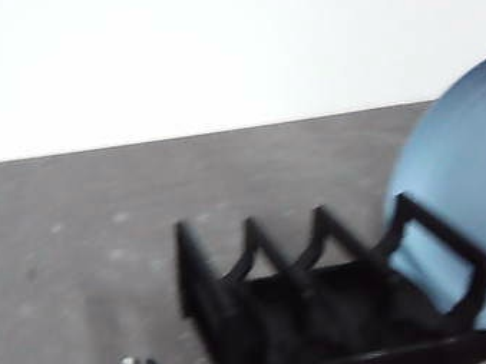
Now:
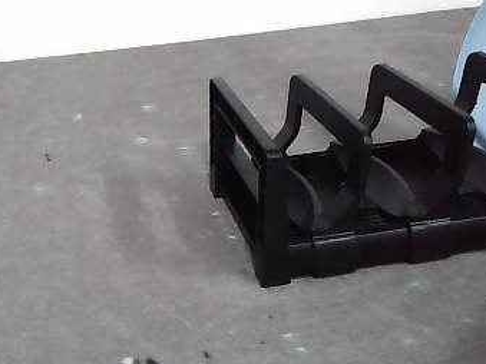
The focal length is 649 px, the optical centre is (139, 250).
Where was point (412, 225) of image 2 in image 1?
[351, 357]
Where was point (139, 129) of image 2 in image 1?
[114, 241]
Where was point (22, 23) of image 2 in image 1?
[3, 128]
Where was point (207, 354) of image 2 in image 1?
out of view
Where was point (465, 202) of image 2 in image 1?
[398, 327]
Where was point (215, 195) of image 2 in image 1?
[184, 316]
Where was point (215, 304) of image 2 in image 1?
out of view
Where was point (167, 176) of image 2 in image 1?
[140, 295]
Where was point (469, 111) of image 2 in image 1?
[397, 244]
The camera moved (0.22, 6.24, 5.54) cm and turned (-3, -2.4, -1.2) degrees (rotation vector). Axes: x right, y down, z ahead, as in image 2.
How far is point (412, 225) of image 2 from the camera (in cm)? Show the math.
Same point in image 1: (351, 357)
Lens distortion: small
Corrected for the turn = (351, 357) rotated by (3, 2.4, 1.2) degrees = (378, 328)
Shift in y = 328 - 225 = 103 px
Pixels from centre = 328 - 250 = 78 px
Depth = (focal length × move down - pixels from centre × move ahead) / shift = (649 × 6.24 - 78 × 5.54) / 103 = (4049.76 - 432.12) / 103 = 3617.64 / 103 = 35.1 cm
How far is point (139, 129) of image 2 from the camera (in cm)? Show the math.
Same point in image 1: (114, 241)
Lens distortion: small
Corrected for the turn = (114, 241) rotated by (3, 2.4, 1.2) degrees = (142, 207)
Shift in y = 207 - 129 = 78 px
Pixels from centre = 207 - 250 = -43 px
Depth = (focal length × move down - pixels from centre × move ahead) / shift = (649 × 6.24 - (-43) × 5.54) / 78 = (4049.76 - (-238.22)) / 78 = 4287.98 / 78 = 55.0 cm
